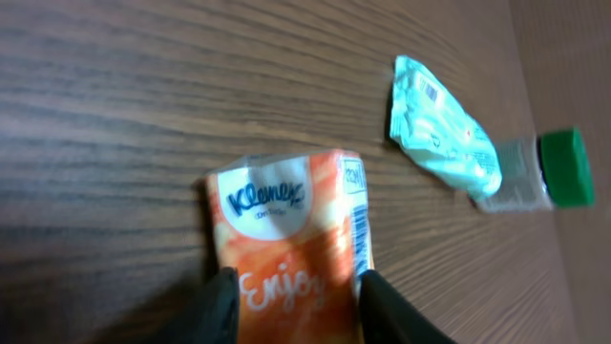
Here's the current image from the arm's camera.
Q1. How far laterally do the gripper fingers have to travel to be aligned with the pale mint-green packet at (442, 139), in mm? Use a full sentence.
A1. Compared with the fingertips, the pale mint-green packet at (442, 139) sits off to the side by 96 millimetres right.

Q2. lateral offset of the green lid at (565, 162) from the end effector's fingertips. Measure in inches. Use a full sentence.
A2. Relative to the jaws, the side-to-side position of the green lid at (565, 162) is 7.9 inches right.

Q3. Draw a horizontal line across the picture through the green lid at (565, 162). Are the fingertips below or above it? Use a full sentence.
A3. The fingertips appear below the green lid at (565, 162) in the picture.

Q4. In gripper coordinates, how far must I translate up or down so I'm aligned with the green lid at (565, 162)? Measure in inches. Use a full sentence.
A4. The up/down move of the end effector in its own frame that lines it up with the green lid at (565, 162) is 0.8 inches down.

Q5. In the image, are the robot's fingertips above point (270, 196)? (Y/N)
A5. N.

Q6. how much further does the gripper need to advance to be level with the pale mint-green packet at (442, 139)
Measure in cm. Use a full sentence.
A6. The approach-axis offset between the TCP and the pale mint-green packet at (442, 139) is 13.3 centimetres.

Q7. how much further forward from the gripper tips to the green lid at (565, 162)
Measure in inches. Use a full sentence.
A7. The green lid at (565, 162) lies ahead of the gripper tips, along the gripper axis, by 5.8 inches.

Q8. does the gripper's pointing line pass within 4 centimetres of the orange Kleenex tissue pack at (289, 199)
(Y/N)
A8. Y

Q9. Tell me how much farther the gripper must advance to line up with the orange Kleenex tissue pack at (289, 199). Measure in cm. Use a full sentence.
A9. Along the gripper's pointing direction, the orange Kleenex tissue pack at (289, 199) lies ahead of the fingertips by 1.1 centimetres.

